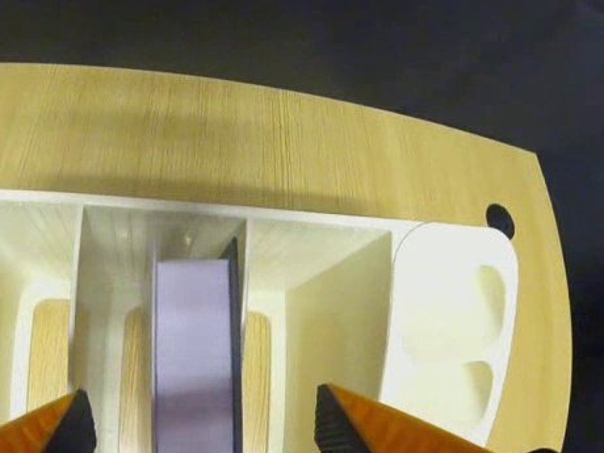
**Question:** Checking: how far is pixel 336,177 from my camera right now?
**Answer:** It's roughly 45.9 centimeters from the lens.

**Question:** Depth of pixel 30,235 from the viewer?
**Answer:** Somewhere near 20.7 centimeters.

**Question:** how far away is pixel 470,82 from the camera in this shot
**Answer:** About 41.5 centimeters from the camera.

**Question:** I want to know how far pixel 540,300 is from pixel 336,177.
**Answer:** My estimate is 34.3 centimeters.

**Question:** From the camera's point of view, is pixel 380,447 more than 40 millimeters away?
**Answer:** Yes.

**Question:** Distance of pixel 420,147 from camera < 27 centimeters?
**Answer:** No.

